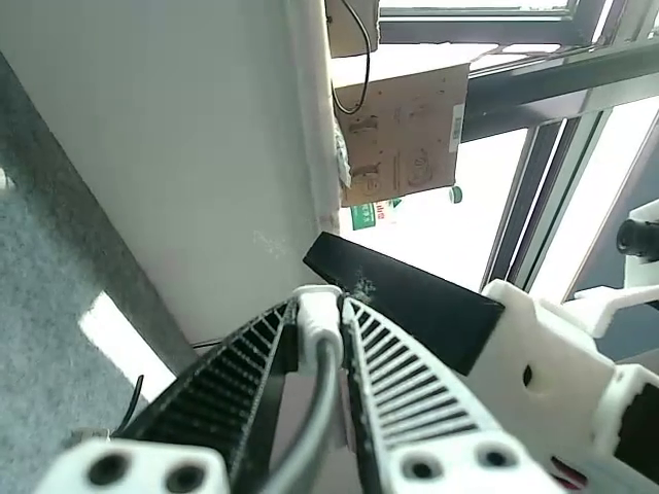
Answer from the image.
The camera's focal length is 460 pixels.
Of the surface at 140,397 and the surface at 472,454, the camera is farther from the surface at 140,397.
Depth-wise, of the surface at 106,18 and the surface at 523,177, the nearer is the surface at 106,18.
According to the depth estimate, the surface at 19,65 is 15.1 inches from the camera.
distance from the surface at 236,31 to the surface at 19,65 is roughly 7.1 inches
